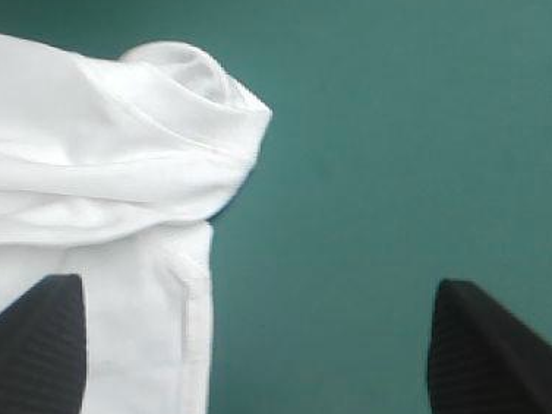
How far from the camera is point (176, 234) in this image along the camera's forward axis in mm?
306

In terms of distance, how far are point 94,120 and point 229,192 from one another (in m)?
0.066

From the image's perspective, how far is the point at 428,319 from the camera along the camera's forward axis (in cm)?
31.5

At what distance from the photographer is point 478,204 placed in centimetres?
33.0

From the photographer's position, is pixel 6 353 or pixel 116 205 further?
pixel 116 205

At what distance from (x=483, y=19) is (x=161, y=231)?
7.35 inches

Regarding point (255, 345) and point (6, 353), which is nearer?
point (6, 353)

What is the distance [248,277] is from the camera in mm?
307

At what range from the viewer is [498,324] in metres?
0.104

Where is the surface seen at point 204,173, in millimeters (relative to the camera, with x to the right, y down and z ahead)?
(-31, -15, 311)

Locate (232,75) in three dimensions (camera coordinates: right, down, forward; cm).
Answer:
(-2.0, -6.0, 32.4)

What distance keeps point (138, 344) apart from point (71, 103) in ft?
0.346

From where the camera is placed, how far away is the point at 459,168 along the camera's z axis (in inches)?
13.09

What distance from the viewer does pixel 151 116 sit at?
1.022 ft

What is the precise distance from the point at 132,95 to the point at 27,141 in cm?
4.8

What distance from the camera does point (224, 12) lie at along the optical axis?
12.99 inches

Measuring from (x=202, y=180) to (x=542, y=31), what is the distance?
0.604 feet

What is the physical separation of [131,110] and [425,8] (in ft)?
0.495

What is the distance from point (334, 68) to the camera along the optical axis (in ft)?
1.092

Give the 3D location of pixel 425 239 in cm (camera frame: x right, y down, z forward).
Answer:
(6.5, 1.4, 32.3)

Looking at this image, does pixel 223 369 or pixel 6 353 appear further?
pixel 223 369
